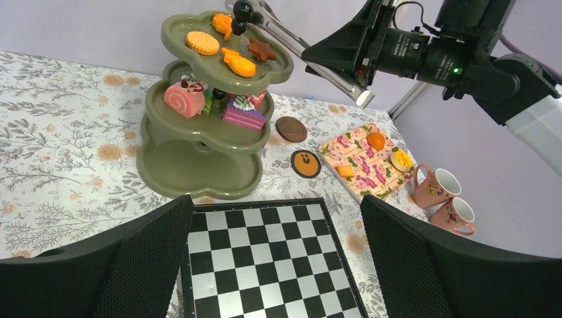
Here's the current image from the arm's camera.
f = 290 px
From the lens, the chessboard at [265, 259] is about 50.1 centimeters away.
From the lens, the pink roll at [183, 99] is about 45.0 centimeters away.
Between the yellow tart at [401, 159] and the tabletop at [60, 132], the one closer to the camera is the tabletop.
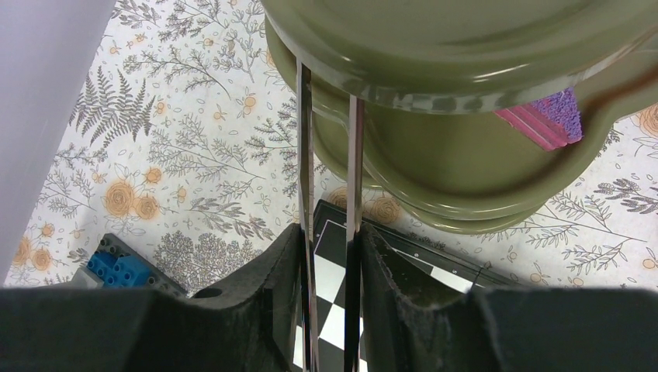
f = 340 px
From the lens, pixel [51, 252] is about 42.3 centimeters away.
From the lens, pixel [252, 224] is about 36.2 centimeters away.
Between pixel [471, 46] and the blue block at [120, 267], the one closer to the camera is pixel [471, 46].
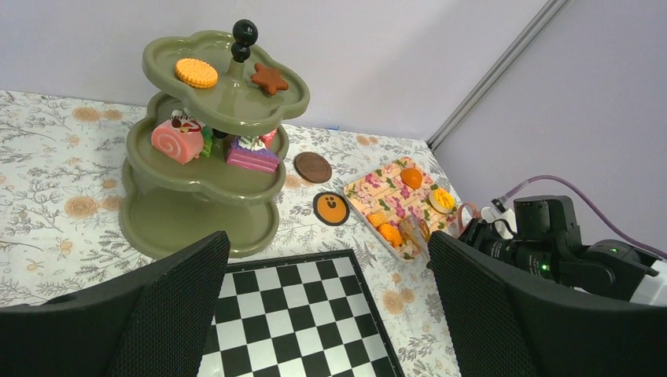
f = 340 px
From the lens, the round orange biscuit at [195, 72] is about 39.4 centimeters away.
From the lens, the black knob at [243, 31] is about 38.3 centimeters away.
Between the brown star at [269, 78] and the floral tray at [376, 187], the one closer to the camera is the brown star.
